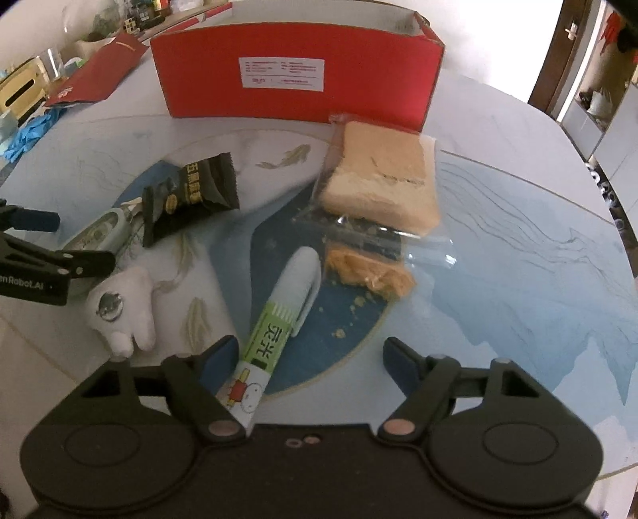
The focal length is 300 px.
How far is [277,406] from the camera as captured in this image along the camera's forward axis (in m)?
0.144

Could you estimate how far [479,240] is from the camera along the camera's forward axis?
20.1 centimetres

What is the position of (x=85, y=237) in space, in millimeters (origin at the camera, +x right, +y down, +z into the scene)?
(-174, -26, 177)

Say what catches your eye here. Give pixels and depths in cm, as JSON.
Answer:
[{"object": "white tooth-shaped plush", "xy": [123, 305], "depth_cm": 14.5}, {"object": "green-and-white marker", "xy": [279, 315], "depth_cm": 15.1}]

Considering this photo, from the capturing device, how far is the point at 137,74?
0.391 metres

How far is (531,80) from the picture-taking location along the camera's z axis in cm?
75.2

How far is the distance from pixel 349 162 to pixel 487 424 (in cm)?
19.2

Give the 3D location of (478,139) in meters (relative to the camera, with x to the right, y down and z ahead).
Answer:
(0.187, -0.150, 0.275)

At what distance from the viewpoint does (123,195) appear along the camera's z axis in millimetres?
222

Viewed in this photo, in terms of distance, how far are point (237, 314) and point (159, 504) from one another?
0.139 metres

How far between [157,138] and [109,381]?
0.934 ft

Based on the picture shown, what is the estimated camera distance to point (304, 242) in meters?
0.196

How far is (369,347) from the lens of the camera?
0.529ft

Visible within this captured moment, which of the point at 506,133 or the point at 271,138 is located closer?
the point at 271,138

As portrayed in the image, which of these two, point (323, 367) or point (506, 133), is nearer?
point (323, 367)

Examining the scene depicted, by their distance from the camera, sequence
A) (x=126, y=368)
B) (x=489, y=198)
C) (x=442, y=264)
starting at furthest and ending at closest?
(x=489, y=198) > (x=442, y=264) > (x=126, y=368)

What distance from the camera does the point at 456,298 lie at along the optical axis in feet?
0.582

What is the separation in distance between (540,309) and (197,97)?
0.370m
